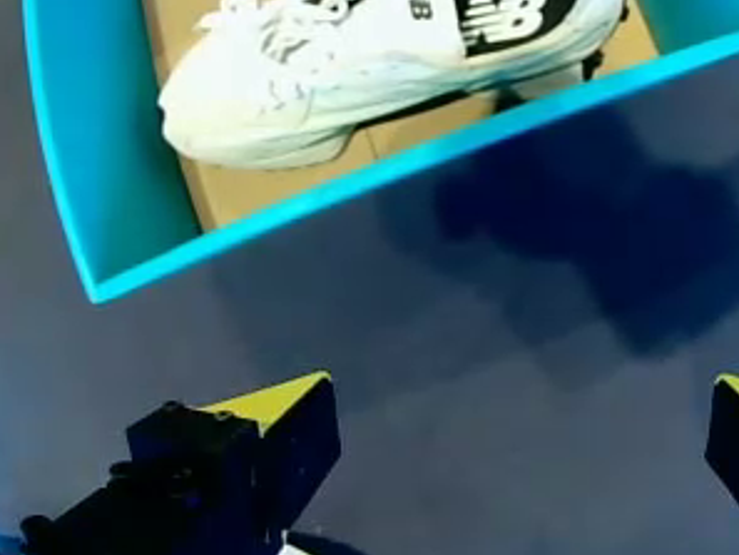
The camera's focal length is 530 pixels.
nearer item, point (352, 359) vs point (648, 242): Point (648, 242)
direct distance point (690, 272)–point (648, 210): 5.9 cm
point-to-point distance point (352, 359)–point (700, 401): 27.4 cm
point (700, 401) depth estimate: 34.9 cm
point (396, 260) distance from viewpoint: 36.4 cm
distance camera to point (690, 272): 32.8 cm
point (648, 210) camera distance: 32.4 cm
